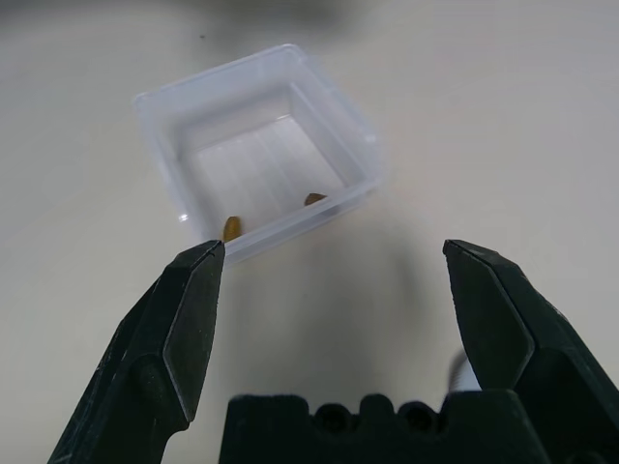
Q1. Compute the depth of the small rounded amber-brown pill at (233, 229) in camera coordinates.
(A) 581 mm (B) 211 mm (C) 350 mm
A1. (B) 211 mm

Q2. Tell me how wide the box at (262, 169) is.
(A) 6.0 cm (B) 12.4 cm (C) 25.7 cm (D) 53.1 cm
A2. (B) 12.4 cm

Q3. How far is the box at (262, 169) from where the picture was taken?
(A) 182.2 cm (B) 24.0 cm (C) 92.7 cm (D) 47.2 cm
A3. (B) 24.0 cm

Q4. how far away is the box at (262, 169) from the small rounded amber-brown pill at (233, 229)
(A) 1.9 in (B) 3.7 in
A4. (A) 1.9 in

